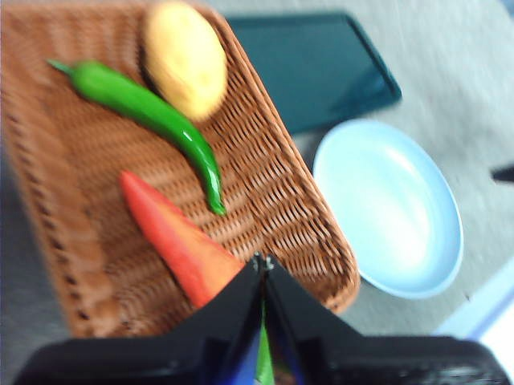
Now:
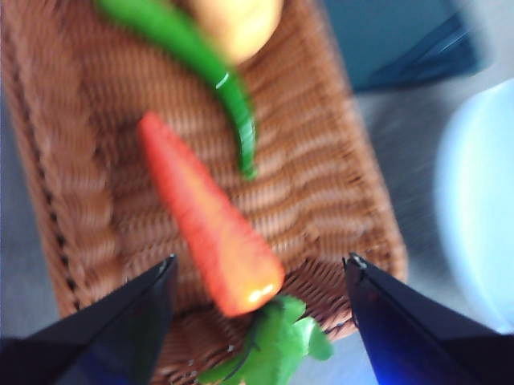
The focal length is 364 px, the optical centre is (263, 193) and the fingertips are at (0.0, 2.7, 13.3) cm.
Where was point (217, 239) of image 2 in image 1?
[200, 263]
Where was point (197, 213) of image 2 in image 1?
[179, 245]
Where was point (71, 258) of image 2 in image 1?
[81, 293]
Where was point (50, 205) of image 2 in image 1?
[60, 250]
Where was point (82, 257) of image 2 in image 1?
[89, 293]
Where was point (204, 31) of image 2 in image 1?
[168, 101]
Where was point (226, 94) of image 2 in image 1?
[191, 148]
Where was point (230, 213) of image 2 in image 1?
[207, 241]
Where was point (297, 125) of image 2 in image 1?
[252, 166]
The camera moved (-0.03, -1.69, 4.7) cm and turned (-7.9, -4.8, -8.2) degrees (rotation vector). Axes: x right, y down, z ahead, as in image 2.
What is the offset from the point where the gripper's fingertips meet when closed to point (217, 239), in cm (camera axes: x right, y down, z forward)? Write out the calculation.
Match in image 1: (200, 263)
Lens distortion: small
Corrected for the turn = (200, 263) rotated by (7.9, 4.8, 8.2) degrees = (226, 204)
Disparity in y = 204 - 239 = -35 px
Pixels from centre = 204 - 193 = 11 px
Depth = (focal length * move down - pixels from centre * move ahead) / disparity = (364 * (-1.69) - 11 * 4.7) / (-35) = (-615.16 - 51.7) / (-35) = -666.86 / (-35) = 19.1 cm
Right of the camera = (x - centre x) * depth / focal length = (217 - 263) * 19.1 / 364 = -2.4 cm
Down from the camera = (y - centre y) * depth / focal length = (239 - 193) * 19.1 / 364 = 2.4 cm
From the fingertips = (right, down, depth) - fingertips = (-2.4, 2.4, 19.1) - (0.0, 2.7, 13.3) = (-2.4, -0.3, 5.8) cm
Between the fingers? no
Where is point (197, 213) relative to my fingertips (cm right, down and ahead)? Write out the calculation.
Match in image 1: (179, 245)
Lens distortion: small
Corrected for the turn = (179, 245) rotated by (7.9, 4.8, 8.2) degrees = (208, 184)
Disparity in y = 184 - 213 = -29 px
Pixels from centre = 184 - 193 = -9 px
Depth = (focal length * move down - pixels from centre * move ahead) / disparity = (364 * (-1.69) - (-9) * 4.7) / (-29) = (-615.16 - (-42.3)) / (-29) = -572.86 / (-29) = 19.8 cm
Right of the camera = (x - centre x) * depth / focal length = (197 - 263) * 19.8 / 364 = -3.6 cm
Down from the camera = (y - centre y) * depth / focal length = (213 - 193) * 19.8 / 364 = 1.1 cm
From the fingertips = (right, down, depth) - fingertips = (-3.6, 1.1, 19.8) - (0.0, 2.7, 13.3) = (-3.6, -1.6, 6.5) cm
Between the fingers? no
